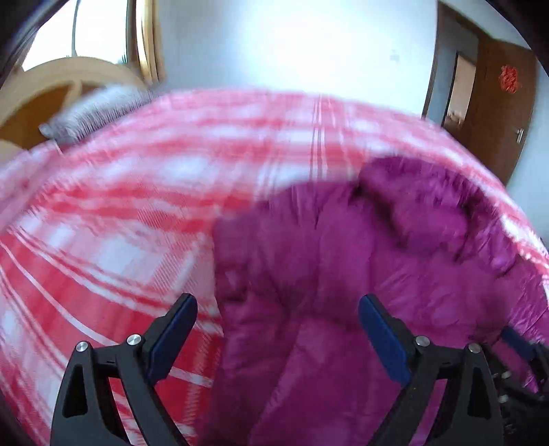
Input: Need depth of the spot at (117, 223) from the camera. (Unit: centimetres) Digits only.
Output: 21.5
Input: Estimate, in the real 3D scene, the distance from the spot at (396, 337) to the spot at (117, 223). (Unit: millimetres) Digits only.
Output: 297
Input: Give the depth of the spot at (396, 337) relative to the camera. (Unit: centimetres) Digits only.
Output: 6.9
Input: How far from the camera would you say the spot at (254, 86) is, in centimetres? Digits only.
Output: 165.5
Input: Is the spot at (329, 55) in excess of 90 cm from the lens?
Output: yes
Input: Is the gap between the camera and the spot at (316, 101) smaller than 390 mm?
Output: no
